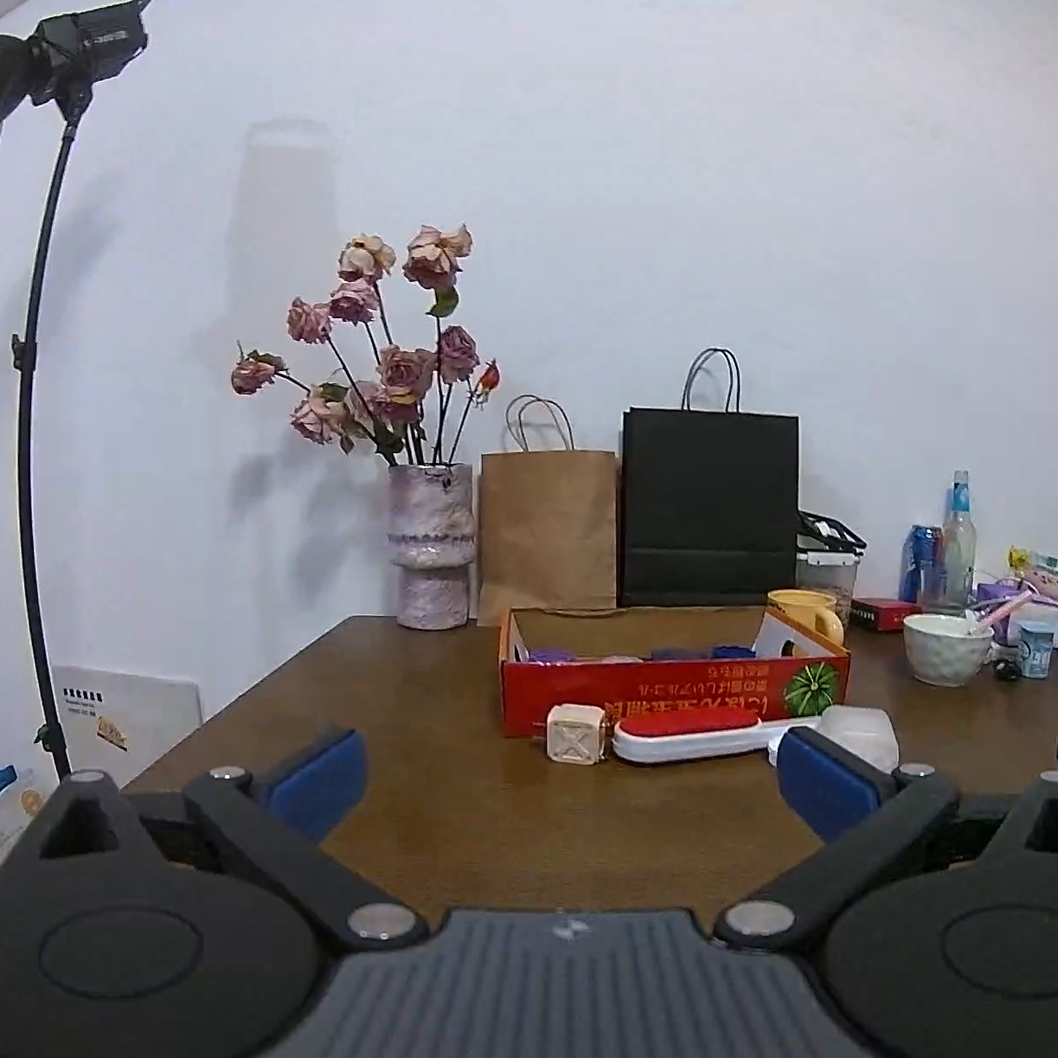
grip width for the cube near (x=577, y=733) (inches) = 2
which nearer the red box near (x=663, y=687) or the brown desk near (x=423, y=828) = brown desk
